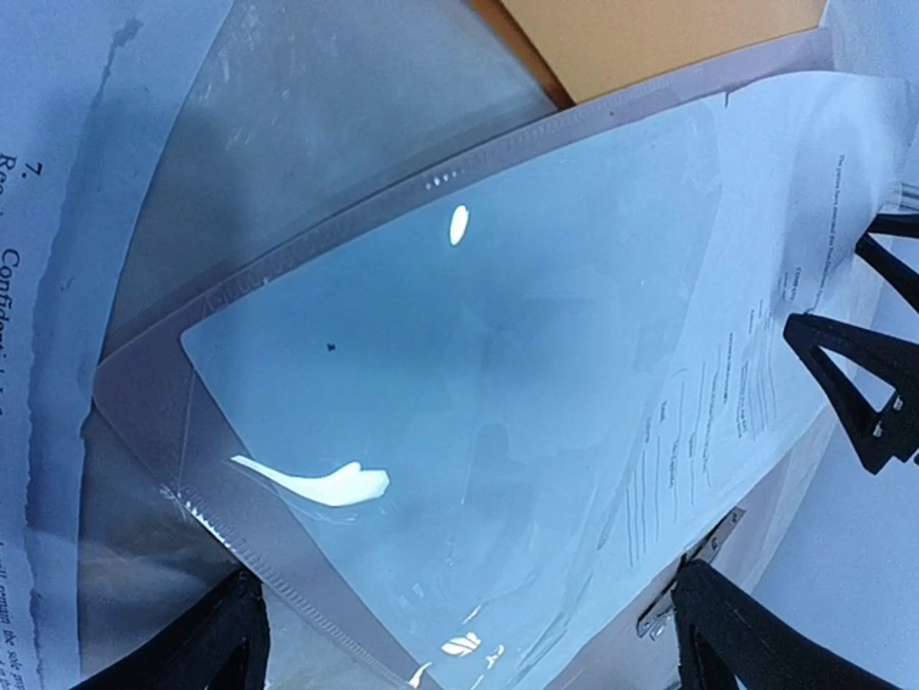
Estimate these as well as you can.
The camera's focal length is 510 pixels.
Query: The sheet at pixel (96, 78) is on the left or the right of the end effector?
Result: left
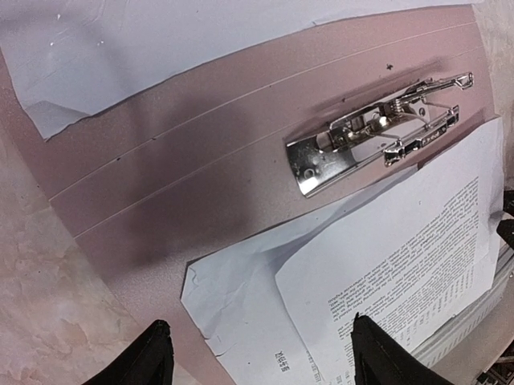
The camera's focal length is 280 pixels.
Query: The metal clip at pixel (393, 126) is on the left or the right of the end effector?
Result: right
